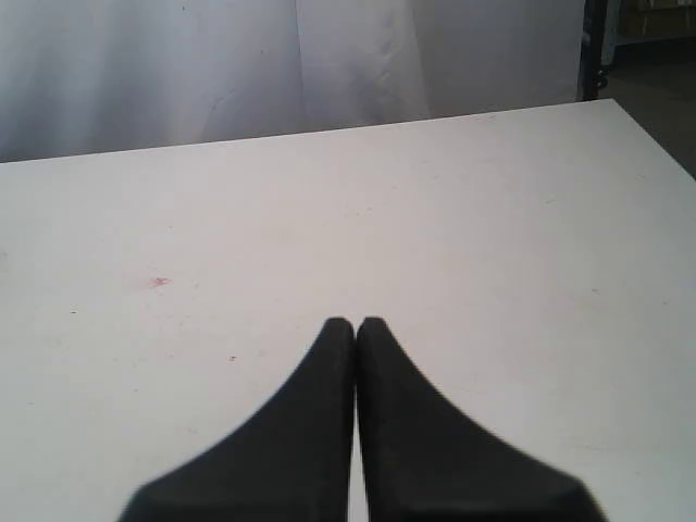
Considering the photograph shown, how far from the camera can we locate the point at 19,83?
0.791 meters

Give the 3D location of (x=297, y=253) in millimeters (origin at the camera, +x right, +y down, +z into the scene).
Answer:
(-44, 13, 471)

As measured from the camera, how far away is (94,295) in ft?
1.495

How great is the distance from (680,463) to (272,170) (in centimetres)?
47.0

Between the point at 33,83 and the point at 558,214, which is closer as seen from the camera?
the point at 558,214

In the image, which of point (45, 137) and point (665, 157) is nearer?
point (665, 157)

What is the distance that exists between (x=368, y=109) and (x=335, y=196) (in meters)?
0.293

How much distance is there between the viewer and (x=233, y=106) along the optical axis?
31.54 inches

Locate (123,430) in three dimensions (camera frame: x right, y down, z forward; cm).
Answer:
(-13.8, 11.8, 33.3)

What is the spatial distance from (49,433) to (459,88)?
0.660 metres

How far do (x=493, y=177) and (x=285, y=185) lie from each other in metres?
0.218

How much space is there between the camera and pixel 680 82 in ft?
9.290

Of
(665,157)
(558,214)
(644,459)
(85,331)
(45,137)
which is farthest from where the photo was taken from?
(45,137)

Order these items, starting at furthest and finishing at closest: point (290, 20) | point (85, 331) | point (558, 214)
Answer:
point (290, 20), point (558, 214), point (85, 331)

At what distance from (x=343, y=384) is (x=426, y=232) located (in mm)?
394

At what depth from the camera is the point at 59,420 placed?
0.346 meters

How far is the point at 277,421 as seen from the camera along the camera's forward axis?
7.4 cm

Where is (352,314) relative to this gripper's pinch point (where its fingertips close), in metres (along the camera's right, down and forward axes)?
(0.003, 0.022, 0.276)

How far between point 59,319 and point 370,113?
0.517 meters

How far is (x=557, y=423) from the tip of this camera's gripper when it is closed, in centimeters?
22.5

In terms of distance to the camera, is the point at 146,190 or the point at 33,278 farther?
the point at 146,190

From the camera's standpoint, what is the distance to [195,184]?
0.610 meters

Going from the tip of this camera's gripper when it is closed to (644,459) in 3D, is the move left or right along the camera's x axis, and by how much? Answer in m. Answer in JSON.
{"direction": "right", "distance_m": 0.151}

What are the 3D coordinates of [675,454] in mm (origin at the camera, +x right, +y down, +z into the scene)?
(169, 110, 278)

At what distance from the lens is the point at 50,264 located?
505 mm

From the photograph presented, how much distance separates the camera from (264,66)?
2.535 ft

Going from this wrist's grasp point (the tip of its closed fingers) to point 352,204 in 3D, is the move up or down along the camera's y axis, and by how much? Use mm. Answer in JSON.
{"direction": "up", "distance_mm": 68}
